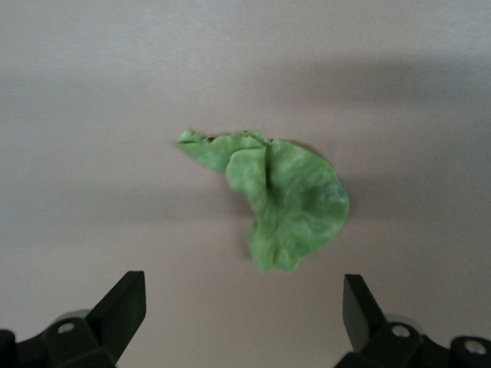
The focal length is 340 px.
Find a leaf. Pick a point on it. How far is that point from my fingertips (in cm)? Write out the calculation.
Where the fingertips would meet: at (244, 290), depth ≈ 16.4 cm
Leaf: at (295, 193), depth ≈ 25.5 cm
Ahead = object depth − fingertip depth = 25.5 − 16.4 = 9.1 cm
Right of the fingertips ≈ 3.2 cm
Down from the fingertips ≈ -3.9 cm
Total distance = √(ahead² + right² + down²) = √(9.1² + 3.2² + (-3.9)²) = 10.4 cm
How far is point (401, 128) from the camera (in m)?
0.248
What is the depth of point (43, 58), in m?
0.246
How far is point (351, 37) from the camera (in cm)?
23.2
